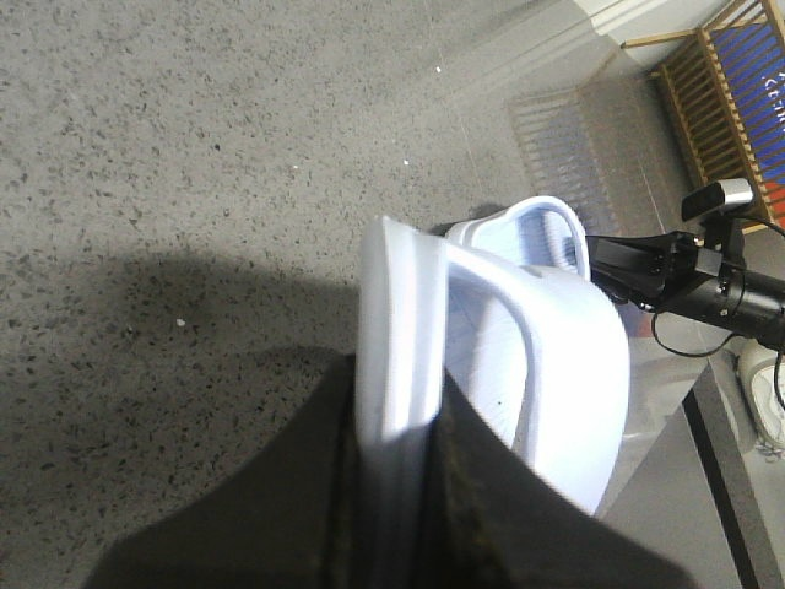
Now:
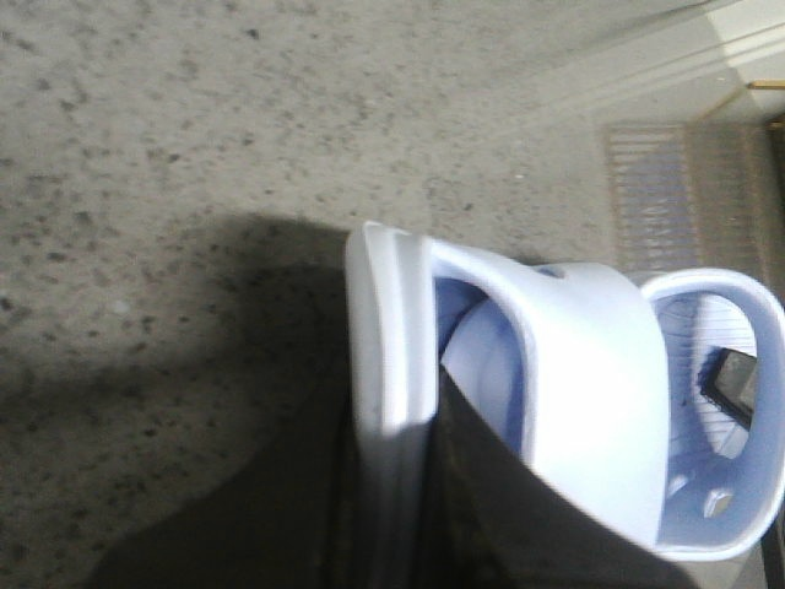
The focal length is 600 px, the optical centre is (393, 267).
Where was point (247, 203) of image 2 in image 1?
[233, 251]
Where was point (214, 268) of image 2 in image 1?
[223, 292]
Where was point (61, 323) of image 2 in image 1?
[157, 335]
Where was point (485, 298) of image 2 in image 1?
hidden
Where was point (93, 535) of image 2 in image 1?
[197, 438]
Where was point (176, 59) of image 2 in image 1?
[177, 178]
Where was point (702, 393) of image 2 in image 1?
hidden
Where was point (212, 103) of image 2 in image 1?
[202, 198]
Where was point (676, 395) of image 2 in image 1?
hidden
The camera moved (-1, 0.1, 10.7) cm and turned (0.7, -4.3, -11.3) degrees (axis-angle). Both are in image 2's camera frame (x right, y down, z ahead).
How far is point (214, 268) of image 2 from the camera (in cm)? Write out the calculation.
Same point in image 1: (223, 292)
Lens distortion: small
With the camera's turn undone = (223, 292) rotated by (-0.7, 4.3, 11.3) degrees = (268, 270)
Parallax in x = 268 - 214 = 54 px
Pixels from centre = 268 - 393 = -125 px
Depth = (focal length · move right - pixels from centre · move ahead) / parallax = (600 · (-1) - (-125) · 10.7) / 54 = (-600 - (-1337.5)) / 54 = 737.5 / 54 = 13.7 cm
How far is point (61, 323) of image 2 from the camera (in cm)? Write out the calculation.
Same point in image 1: (157, 335)
Lens distortion: small
With the camera's turn undone = (157, 335) rotated by (-0.7, 4.3, 11.3) degrees = (198, 298)
Parallax in x = 198 - 61 = 137 px
Pixels from centre = 198 - 393 = -195 px
Depth = (focal length · move right - pixels from centre · move ahead) / parallax = (600 · (-1) - (-195) · 10.7) / 137 = (-600 - (-2086.5)) / 137 = 1486.5 / 137 = 10.9 cm
